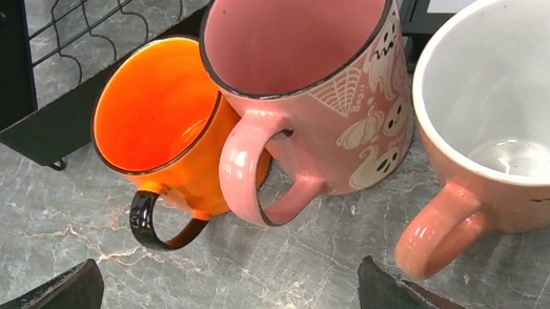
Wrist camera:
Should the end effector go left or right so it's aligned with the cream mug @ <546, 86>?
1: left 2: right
2
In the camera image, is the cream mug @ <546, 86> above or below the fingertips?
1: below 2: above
2
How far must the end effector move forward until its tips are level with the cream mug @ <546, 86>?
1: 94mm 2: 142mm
1
